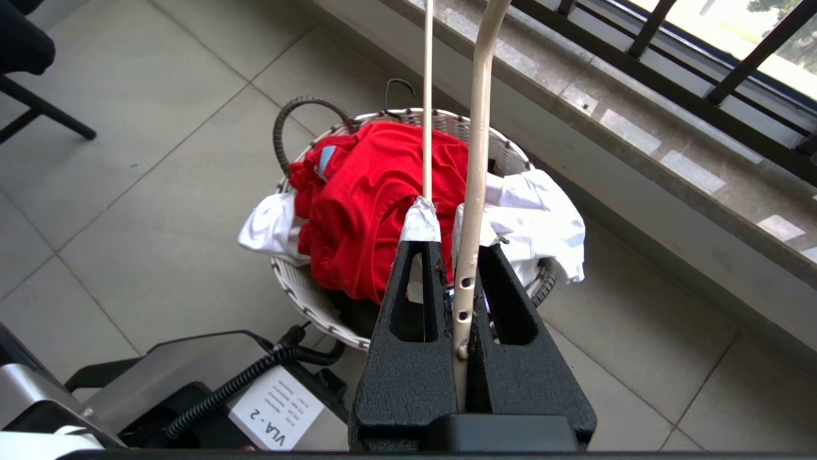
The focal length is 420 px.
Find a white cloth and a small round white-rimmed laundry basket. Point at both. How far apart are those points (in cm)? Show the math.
White cloth: pixel (270, 230), depth ≈ 54.3 cm
Small round white-rimmed laundry basket: pixel (310, 299), depth ≈ 55.3 cm
Difference in the image plane ≈ 10.3 cm
Depth difference = 55.3 - 54.3 = 1.0 cm
Distance = √(difference in the image plane² + depth difference²) = √(10.3² + 1.0²) = 10.3 cm
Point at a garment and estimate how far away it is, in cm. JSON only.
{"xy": [353, 205], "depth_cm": 43.5}
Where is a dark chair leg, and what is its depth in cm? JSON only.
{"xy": [41, 107], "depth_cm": 89.9}
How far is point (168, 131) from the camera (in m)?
1.014
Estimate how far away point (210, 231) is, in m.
0.921
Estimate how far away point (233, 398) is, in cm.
56.4
